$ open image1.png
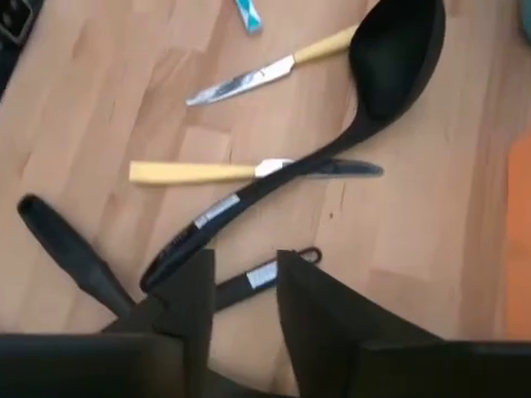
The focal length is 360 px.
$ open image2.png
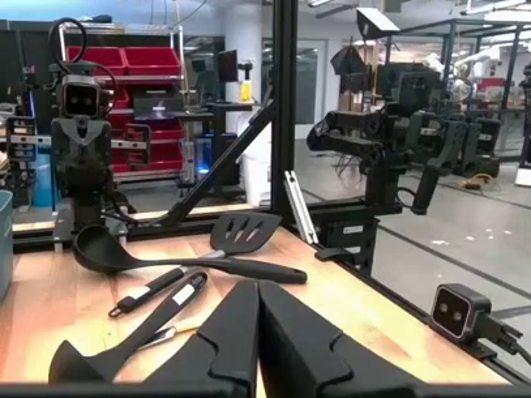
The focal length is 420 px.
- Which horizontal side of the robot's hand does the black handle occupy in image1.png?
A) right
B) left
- B
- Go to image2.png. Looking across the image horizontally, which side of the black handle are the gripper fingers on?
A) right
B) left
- A
